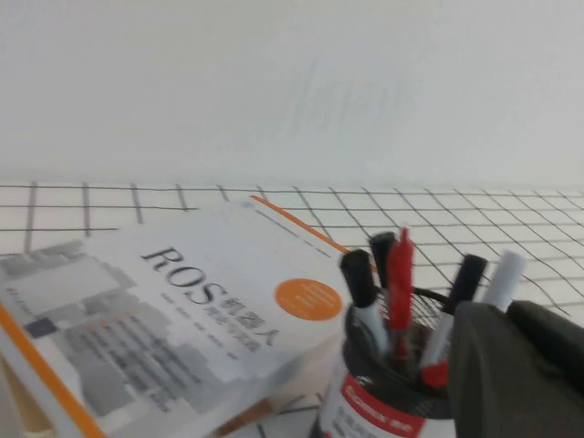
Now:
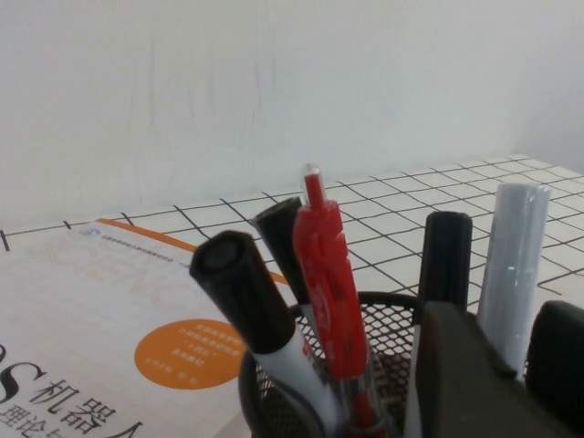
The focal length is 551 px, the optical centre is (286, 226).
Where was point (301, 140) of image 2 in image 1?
[402, 152]
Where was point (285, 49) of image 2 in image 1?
[405, 81]
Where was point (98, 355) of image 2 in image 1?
[254, 288]
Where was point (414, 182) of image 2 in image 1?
[490, 202]
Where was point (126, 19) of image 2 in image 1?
[292, 50]
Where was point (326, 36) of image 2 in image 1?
[441, 74]
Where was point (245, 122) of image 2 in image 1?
[361, 133]
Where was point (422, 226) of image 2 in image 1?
[484, 242]
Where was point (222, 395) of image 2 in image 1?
[321, 326]
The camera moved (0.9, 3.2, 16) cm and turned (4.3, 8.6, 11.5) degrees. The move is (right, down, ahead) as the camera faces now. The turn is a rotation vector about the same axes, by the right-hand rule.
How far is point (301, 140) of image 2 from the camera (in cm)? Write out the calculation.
In image 1: (402, 152)
Lens distortion: small
Corrected for the turn = (402, 152) rotated by (-4.3, -8.6, -11.5) degrees = (305, 182)
Parallax in y = 182 - 140 = 42 px
Pixels from centre = 182 - 226 = -44 px
Depth = (focal length * move down - pixels from centre * move ahead) / parallax = (551 * 3.2 - (-44) * 16) / 42 = (1763.2 - (-704)) / 42 = 2467.2 / 42 = 58.7 cm
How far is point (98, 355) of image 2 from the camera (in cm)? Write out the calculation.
In image 1: (254, 288)
Lens distortion: small
Corrected for the turn = (254, 288) rotated by (-4.3, -8.6, -11.5) degrees = (187, 345)
Parallax in x = 187 - 98 = 89 px
Pixels from centre = 187 - 286 = -99 px
Depth = (focal length * move right - pixels from centre * move ahead) / parallax = (551 * 0.9 - (-99) * 16) / 89 = (495.9 - (-1584)) / 89 = 2079.9 / 89 = 23.4 cm
